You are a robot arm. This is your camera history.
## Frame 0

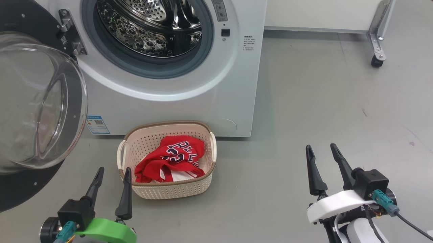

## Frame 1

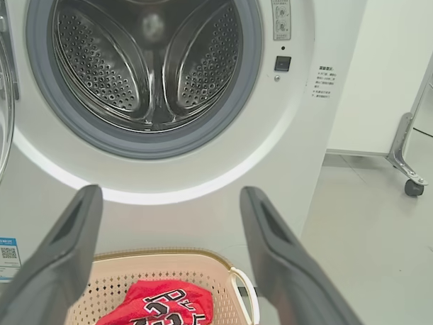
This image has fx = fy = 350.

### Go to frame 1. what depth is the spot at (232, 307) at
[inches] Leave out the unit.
19.0

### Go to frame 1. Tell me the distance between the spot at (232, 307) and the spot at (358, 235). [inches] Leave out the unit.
25.0

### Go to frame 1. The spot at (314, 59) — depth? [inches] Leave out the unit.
18.3

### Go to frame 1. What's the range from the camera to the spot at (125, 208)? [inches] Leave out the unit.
20.5

